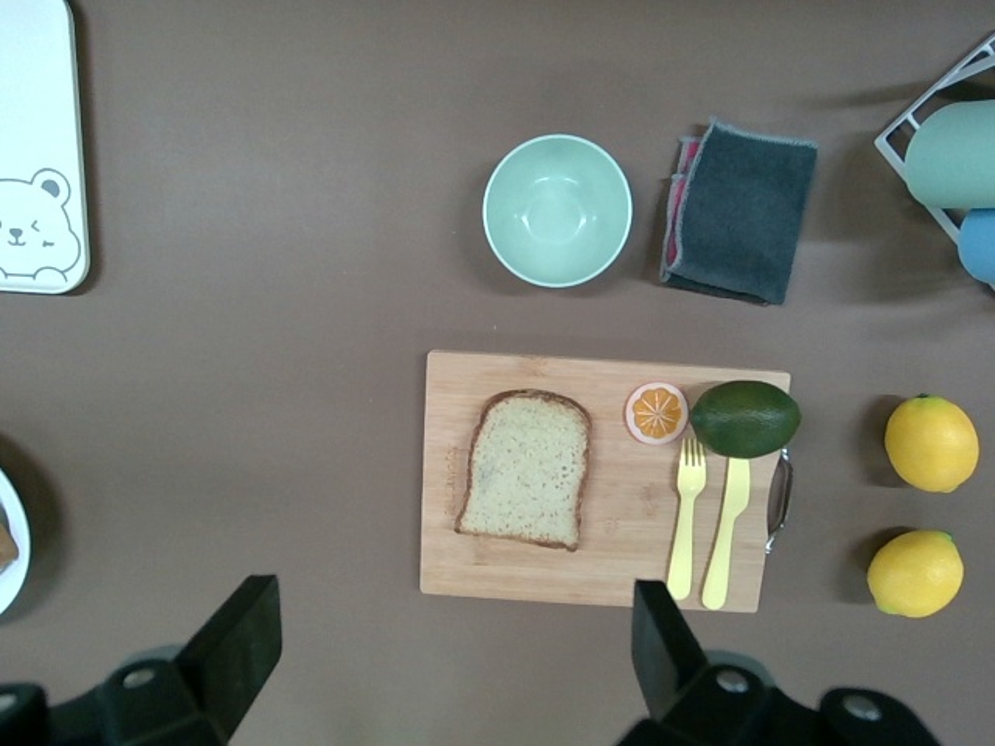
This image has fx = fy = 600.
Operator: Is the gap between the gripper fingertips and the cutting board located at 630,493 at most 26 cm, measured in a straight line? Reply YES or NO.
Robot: NO.
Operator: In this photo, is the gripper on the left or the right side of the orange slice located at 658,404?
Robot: Left.
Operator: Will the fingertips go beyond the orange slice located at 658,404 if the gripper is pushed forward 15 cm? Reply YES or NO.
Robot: NO.
